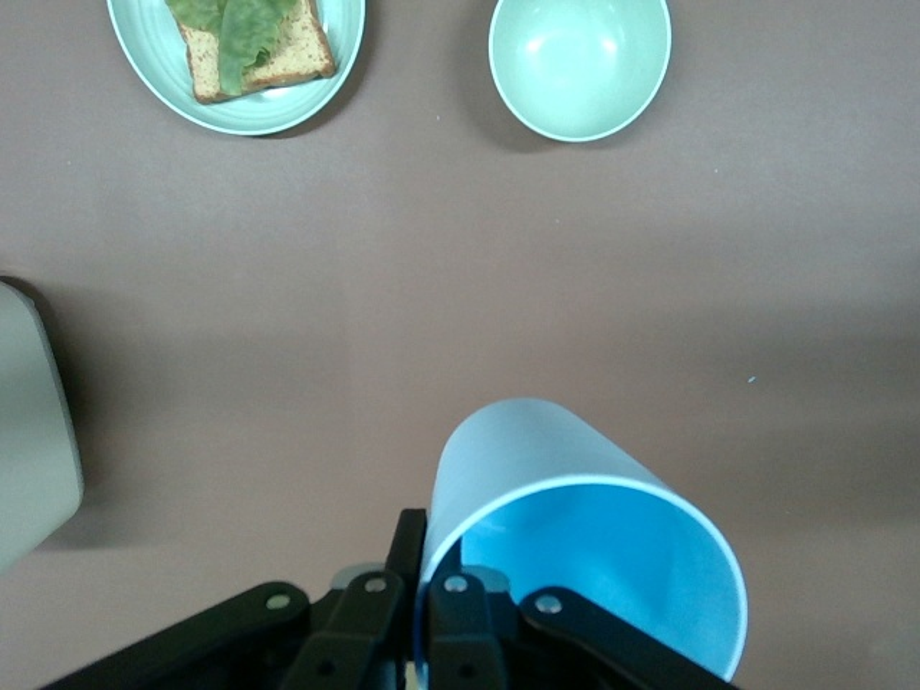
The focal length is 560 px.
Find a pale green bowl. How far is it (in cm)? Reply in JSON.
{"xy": [580, 65], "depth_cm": 45.2}
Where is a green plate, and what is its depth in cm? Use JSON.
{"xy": [151, 42], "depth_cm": 44.4}
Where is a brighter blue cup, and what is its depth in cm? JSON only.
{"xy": [548, 506], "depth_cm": 21.1}
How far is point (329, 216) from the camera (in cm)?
49.5
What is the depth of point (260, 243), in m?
0.501
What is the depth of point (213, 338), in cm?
52.5
